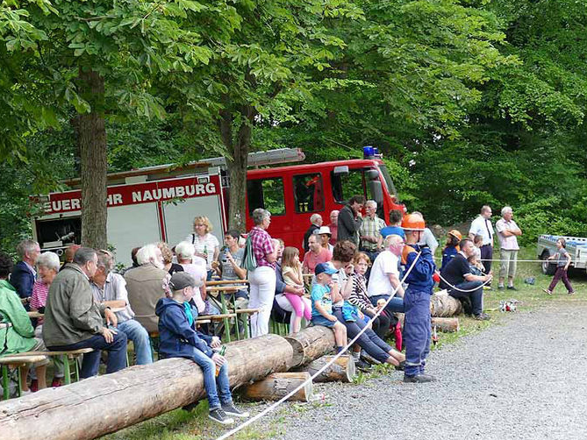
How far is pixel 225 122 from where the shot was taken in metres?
18.5

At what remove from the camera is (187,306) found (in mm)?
8626

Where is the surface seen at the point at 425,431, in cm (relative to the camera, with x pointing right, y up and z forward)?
(107, -171, 794)

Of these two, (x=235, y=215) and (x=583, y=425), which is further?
(x=235, y=215)

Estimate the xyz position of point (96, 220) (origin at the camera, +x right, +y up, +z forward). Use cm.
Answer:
(-264, -1, 1298)

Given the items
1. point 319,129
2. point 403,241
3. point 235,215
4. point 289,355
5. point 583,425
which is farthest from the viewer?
point 319,129

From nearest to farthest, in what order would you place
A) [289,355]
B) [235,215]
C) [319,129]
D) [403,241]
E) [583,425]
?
[583,425] < [289,355] < [403,241] < [235,215] < [319,129]

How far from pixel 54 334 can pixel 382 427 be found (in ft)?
9.53

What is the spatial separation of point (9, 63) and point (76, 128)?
310 inches

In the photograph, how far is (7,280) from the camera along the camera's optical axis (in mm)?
9540

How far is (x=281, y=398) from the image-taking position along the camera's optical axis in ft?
31.1

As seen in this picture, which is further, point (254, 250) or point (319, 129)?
point (319, 129)

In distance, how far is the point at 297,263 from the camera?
12.0 meters

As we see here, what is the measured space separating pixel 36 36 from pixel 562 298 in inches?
551

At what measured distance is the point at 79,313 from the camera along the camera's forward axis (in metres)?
8.32

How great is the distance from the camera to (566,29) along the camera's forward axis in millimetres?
29530

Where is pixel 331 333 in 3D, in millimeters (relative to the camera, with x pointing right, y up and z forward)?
(435, -1313, 11296)

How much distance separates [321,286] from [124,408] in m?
4.72

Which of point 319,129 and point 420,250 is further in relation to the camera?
point 319,129

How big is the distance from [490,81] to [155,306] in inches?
826

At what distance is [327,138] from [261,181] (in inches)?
159

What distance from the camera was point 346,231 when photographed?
16.9 meters

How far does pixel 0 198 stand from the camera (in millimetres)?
14678
